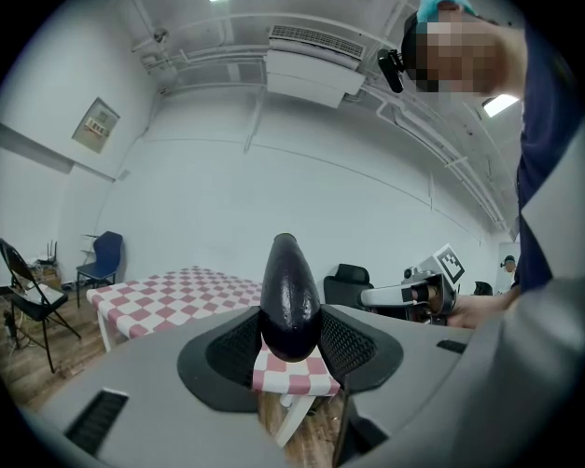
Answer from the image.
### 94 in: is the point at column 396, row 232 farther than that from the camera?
no

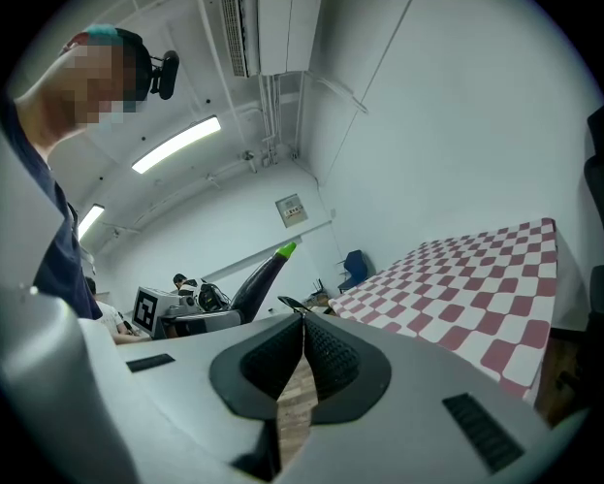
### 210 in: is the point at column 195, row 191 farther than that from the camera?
no

